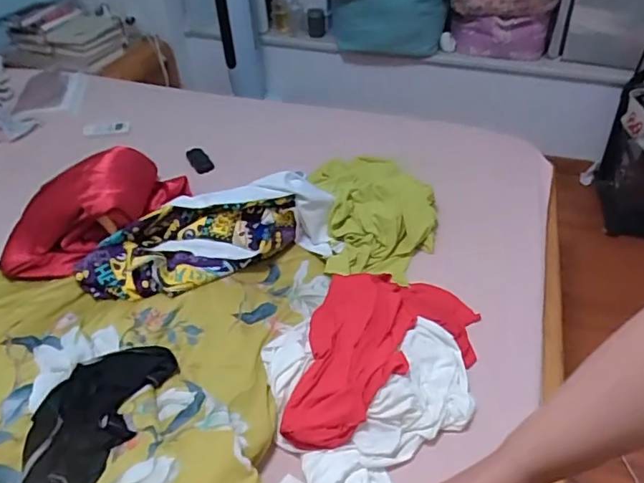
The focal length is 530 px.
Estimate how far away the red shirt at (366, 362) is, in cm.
94.0
